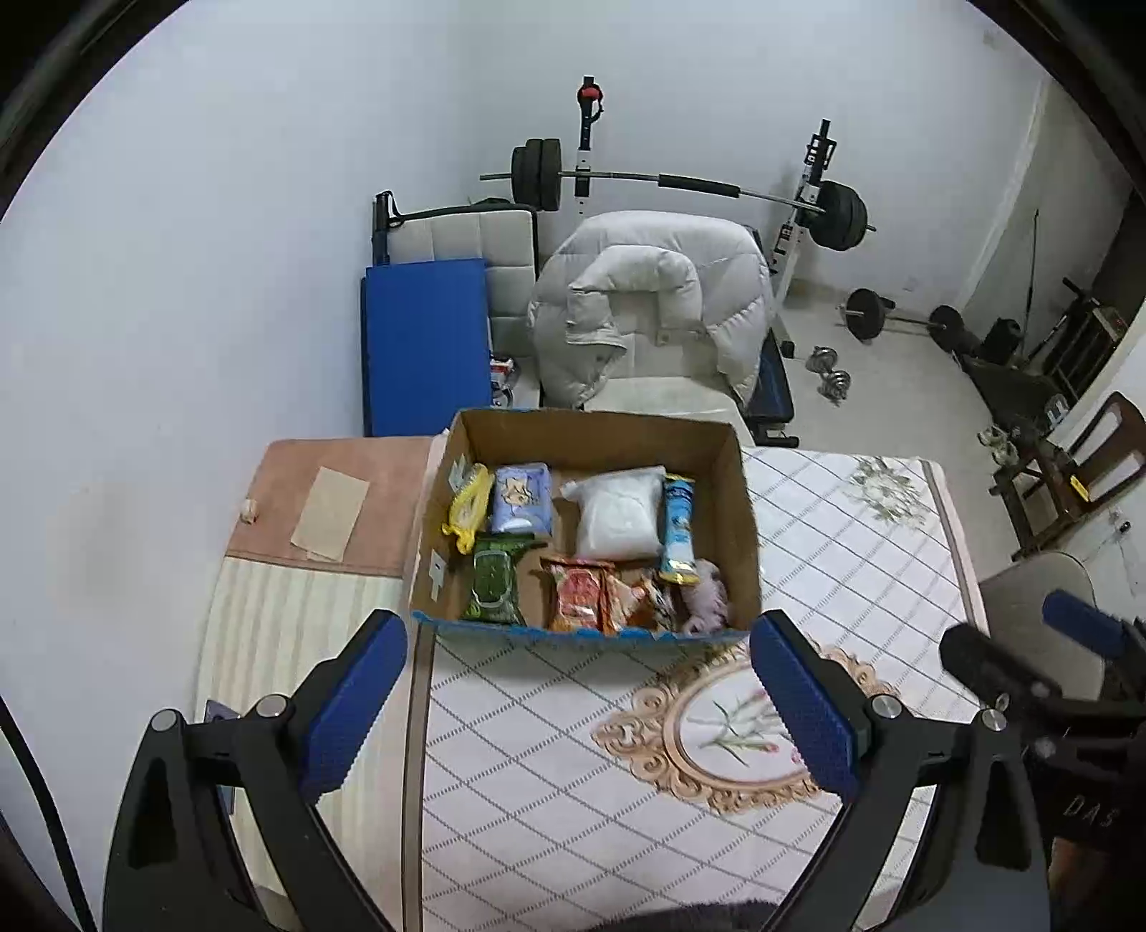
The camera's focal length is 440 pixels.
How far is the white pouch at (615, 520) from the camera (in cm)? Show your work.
Real size ≈ 10.4 cm
Endpoints: (611, 472), (619, 560)
Apparent size = sqrt((619 - 611)^2 + (560 - 472)^2) = 88 px
Depth = focal length * real size / apparent size = 440 * 10.4 / 88 = 52.0 cm
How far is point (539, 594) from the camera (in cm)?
49.1
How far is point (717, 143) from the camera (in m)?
1.44
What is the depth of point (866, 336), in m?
1.89
